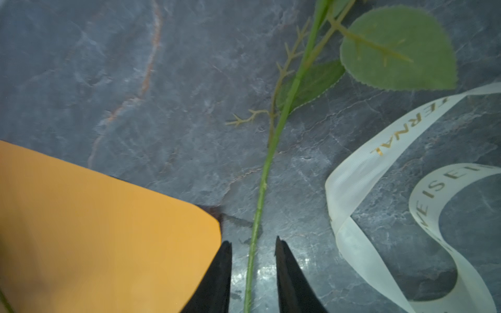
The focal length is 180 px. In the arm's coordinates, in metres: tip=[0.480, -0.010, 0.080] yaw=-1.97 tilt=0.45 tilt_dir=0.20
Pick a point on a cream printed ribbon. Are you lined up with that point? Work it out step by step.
Cream printed ribbon: pixel (360, 167)
Spot straight below the gripper: (268, 208)
Error right in the image ≈ 0.065 m
Error up in the image ≈ 0.037 m
Image right, in the arm's axes = (cos(yaw), sin(yaw)) = (cos(-1.97), sin(-1.97)) = (-0.389, -0.921)
Image up, in the arm's axes = (-sin(yaw), cos(yaw)) = (0.921, -0.389)
Move = error right × image right + error up × image up = 0.065 × (-0.389, -0.921) + 0.037 × (0.921, -0.389) = (0.009, -0.074) m
New position = tip + move = (0.480, -0.010) + (0.009, -0.074) = (0.489, -0.084) m
Length of the move = √(0.009² + (-0.074)²) = 0.075 m
Lined up (within 0.02 m)? 0.075 ≥ 0.02, so no
